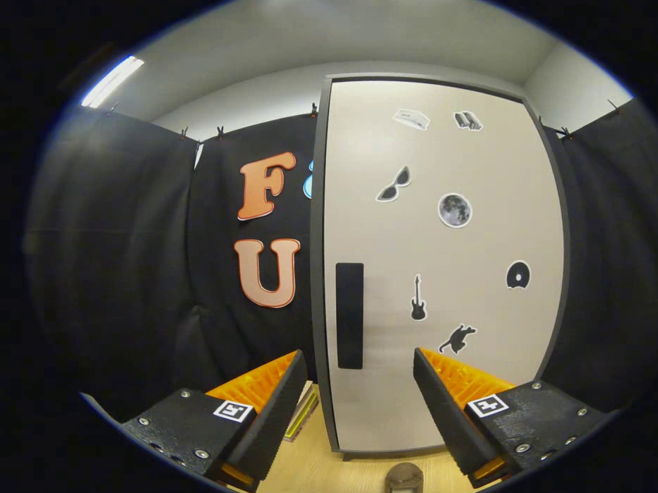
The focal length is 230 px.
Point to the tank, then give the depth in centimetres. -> Tank not visible
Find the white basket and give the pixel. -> Not in the image
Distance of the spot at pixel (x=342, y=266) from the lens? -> Approximately 24.3 centimeters
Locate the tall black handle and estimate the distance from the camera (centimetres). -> (x=349, y=315), 23.7 centimeters
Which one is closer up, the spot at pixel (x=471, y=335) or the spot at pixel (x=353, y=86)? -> The spot at pixel (x=471, y=335)
